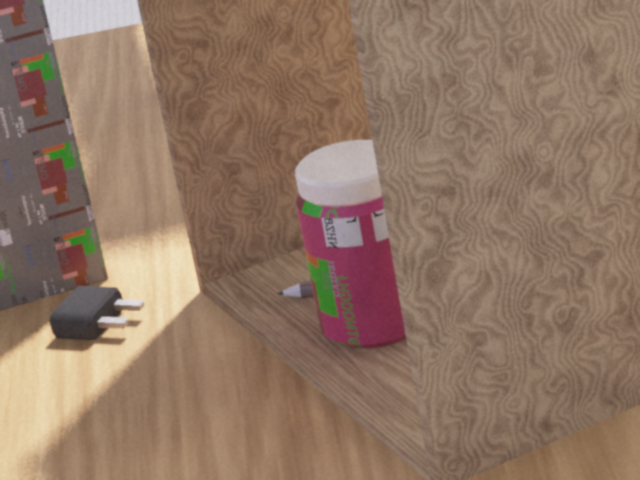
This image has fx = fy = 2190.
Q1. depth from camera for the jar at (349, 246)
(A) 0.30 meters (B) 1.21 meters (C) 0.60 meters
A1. B

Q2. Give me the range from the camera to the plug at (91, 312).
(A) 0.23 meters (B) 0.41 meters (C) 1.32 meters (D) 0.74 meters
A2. C

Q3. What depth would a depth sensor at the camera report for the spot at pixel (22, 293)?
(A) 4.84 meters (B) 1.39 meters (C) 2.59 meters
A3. B

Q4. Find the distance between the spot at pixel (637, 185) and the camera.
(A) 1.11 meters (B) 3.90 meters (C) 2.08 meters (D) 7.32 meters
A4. A

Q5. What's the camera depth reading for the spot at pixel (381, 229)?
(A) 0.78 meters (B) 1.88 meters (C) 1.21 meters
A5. C

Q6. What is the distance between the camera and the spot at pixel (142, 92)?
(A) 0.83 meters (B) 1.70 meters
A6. B

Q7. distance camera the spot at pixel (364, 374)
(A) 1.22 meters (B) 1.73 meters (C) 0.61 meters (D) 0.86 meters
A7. A

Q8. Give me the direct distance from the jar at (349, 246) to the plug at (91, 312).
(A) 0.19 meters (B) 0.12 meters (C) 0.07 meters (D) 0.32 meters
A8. A

